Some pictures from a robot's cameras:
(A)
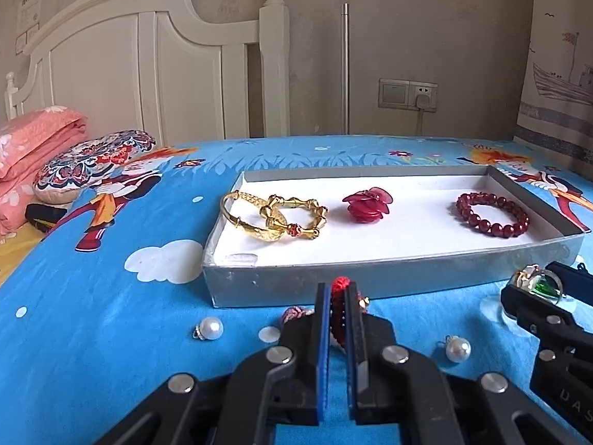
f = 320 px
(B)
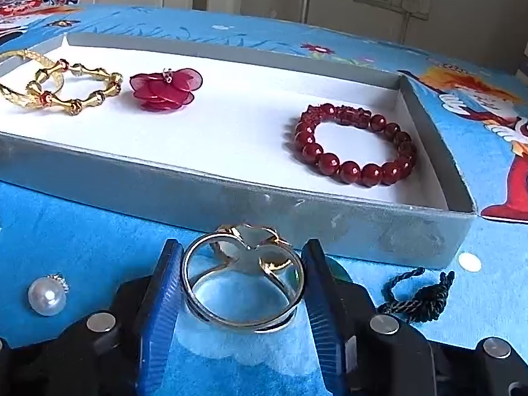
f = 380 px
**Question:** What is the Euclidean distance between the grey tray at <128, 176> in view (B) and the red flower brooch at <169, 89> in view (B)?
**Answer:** That's roughly 4.0 inches.

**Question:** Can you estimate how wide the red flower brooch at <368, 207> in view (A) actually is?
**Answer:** 1.2 inches or so.

